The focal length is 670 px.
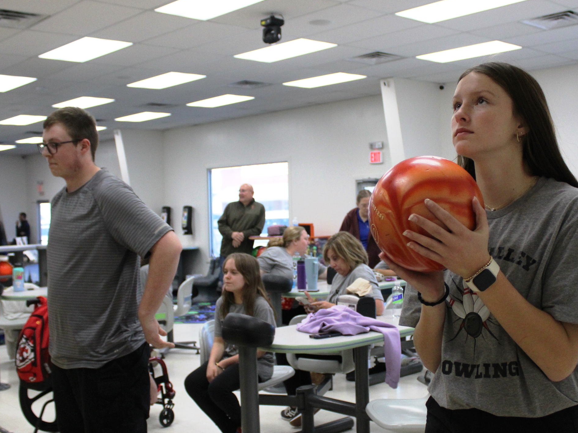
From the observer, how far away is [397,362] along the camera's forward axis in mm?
3263

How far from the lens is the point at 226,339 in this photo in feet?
9.78

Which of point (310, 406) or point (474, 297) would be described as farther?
point (310, 406)

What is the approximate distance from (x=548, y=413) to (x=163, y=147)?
545 inches

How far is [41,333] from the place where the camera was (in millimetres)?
3894

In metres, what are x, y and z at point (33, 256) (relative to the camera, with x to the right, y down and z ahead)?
(-6.28, 1.00, 16.90)

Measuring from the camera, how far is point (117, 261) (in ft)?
7.41

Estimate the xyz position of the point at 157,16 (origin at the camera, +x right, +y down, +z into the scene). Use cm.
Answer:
(-115, -175, 599)

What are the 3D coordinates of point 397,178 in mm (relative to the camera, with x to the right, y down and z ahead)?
(193, -68, 1182)

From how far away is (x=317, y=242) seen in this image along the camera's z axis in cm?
1016

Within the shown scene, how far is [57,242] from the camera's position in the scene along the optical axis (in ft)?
7.59

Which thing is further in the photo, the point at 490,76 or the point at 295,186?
the point at 295,186

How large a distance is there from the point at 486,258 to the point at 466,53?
7.11 m

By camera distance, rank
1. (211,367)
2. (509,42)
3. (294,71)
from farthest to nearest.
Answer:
(294,71) → (509,42) → (211,367)

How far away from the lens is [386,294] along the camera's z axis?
5.80 meters

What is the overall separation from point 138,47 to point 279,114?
4873 millimetres

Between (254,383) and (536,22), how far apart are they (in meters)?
4.81

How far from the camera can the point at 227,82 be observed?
9.19 m

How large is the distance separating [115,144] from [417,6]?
10335 mm

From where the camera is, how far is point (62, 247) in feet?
7.50

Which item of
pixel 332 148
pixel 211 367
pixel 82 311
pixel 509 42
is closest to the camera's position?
pixel 82 311

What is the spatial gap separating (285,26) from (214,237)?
7.48 metres

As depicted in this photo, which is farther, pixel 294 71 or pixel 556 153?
pixel 294 71
